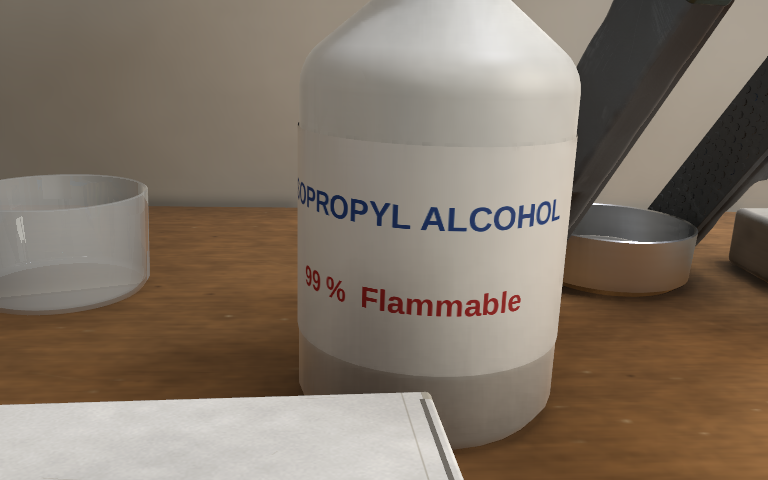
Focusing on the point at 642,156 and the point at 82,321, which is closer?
the point at 82,321

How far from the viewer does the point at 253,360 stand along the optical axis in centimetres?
20.9

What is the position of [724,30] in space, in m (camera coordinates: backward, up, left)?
(-0.401, 0.115, -0.188)

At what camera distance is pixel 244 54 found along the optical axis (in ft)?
1.25

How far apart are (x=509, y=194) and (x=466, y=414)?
5.0 centimetres

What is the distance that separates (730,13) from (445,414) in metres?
0.34

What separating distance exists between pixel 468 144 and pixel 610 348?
110 millimetres

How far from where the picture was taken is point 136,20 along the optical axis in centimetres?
37.2

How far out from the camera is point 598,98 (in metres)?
0.22

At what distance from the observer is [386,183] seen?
0.15 m

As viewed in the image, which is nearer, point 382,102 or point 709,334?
point 382,102

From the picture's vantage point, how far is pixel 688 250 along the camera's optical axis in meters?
0.27

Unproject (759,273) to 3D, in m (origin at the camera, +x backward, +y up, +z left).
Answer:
(-0.295, -0.014, -0.152)

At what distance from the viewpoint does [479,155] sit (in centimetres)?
14.6

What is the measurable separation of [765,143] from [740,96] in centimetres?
2.1

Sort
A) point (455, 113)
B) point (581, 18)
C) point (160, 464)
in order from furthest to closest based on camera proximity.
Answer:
point (581, 18) > point (455, 113) > point (160, 464)

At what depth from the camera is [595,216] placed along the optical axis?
323 mm

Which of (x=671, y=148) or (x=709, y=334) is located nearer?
(x=709, y=334)

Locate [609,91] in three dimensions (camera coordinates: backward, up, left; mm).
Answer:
(-218, 44, -67)

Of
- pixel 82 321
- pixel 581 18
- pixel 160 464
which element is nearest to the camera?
pixel 160 464

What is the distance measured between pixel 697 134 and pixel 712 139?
0.14 m

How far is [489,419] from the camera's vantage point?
16.4 centimetres

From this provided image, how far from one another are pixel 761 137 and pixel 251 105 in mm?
245
